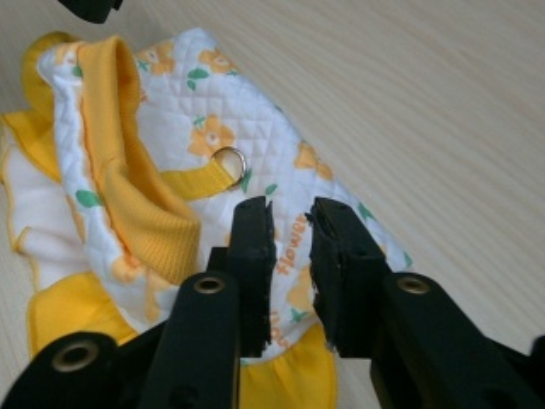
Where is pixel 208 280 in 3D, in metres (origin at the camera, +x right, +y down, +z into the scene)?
(-0.012, 0.014, 0.068)

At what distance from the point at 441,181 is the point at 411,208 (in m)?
0.030

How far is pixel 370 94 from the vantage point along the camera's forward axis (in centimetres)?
26.6

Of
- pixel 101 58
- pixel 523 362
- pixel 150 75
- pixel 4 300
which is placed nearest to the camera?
pixel 523 362

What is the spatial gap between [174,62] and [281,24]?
11.9 cm

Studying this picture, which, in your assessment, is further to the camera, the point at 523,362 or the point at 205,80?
the point at 205,80

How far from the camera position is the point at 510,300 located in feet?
0.649

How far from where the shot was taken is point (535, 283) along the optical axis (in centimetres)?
20.3

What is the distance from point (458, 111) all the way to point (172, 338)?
26.5 centimetres

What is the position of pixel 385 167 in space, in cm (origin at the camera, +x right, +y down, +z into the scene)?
(7.1, -2.3, 23.6)

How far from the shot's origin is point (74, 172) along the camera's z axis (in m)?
0.146

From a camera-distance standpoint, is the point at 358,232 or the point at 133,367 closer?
the point at 133,367

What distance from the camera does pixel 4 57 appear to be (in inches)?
10.83

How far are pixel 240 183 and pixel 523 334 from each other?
0.164 metres

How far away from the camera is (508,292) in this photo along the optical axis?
0.656 ft

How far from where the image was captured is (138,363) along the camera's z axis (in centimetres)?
6.0

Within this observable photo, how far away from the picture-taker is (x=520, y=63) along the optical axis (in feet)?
0.932
